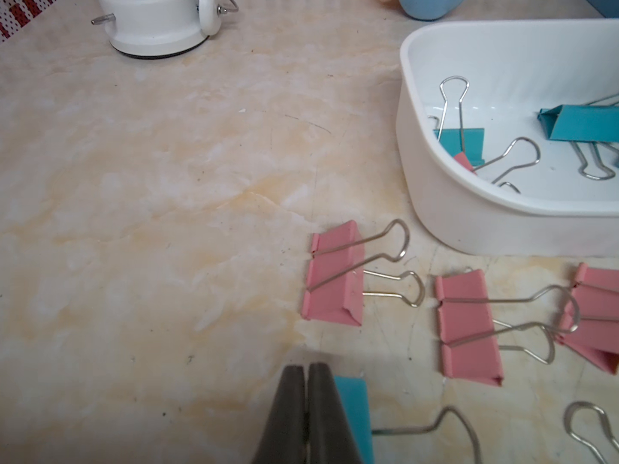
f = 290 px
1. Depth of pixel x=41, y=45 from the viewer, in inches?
Around 12.9 inches.
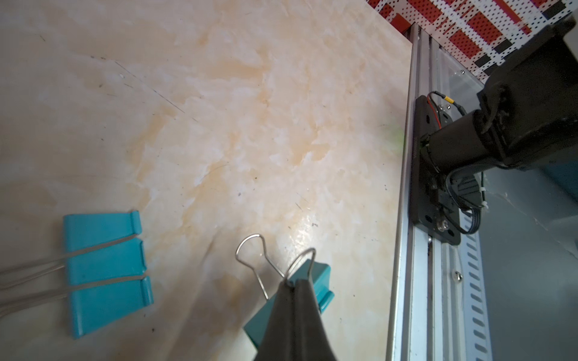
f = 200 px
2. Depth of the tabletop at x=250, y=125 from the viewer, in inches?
Around 7.0 inches.
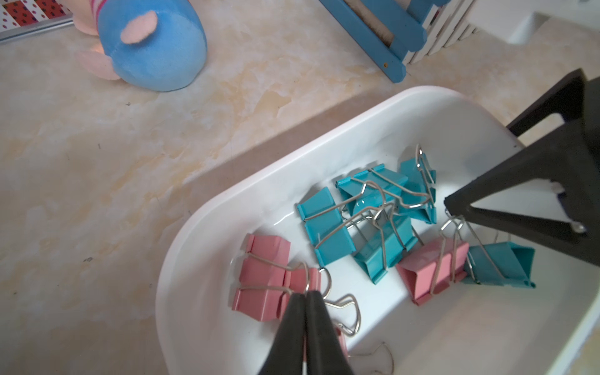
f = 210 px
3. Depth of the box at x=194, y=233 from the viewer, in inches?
Around 4.5 inches.
